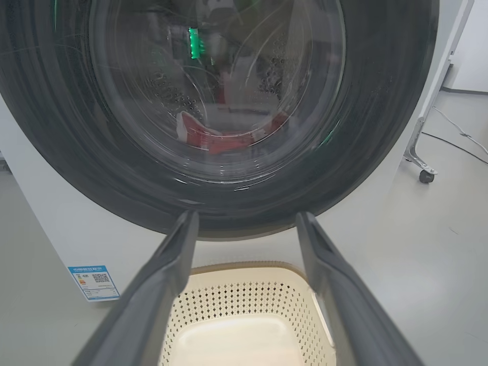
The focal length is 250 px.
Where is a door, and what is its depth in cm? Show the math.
Location: (384, 127)
Edges: (14, 118), (408, 118)
Size in pixels = 408 − 14 = 394 px
Real size ≈ 43.3 cm
Distance = focal length × real size ÷ size in pixels = 250 × 43.3 ÷ 394 = 27.5 cm
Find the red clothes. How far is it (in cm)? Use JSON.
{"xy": [220, 143], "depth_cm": 38.9}
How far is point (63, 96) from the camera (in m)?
0.26
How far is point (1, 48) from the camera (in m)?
0.20
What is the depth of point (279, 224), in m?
0.36
